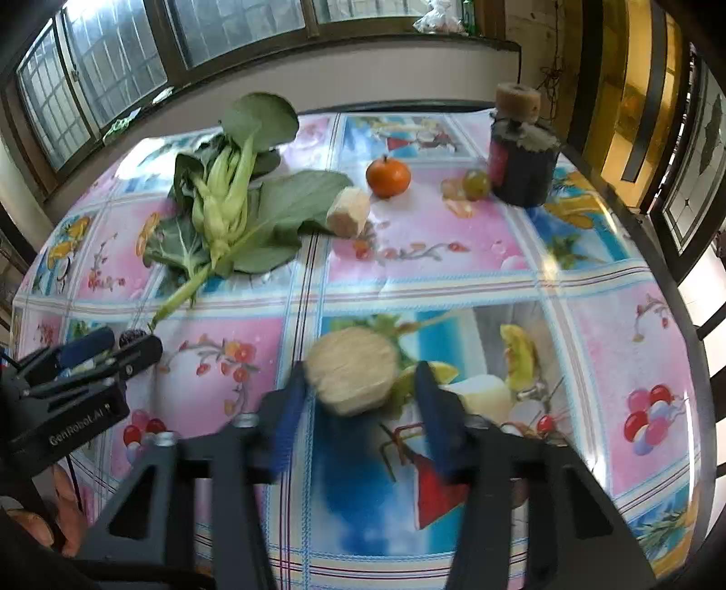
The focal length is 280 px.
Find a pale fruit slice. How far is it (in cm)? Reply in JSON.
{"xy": [351, 367], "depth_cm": 10.0}
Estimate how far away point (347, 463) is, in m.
0.10
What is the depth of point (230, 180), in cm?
18.6
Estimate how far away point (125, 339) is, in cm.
13.6
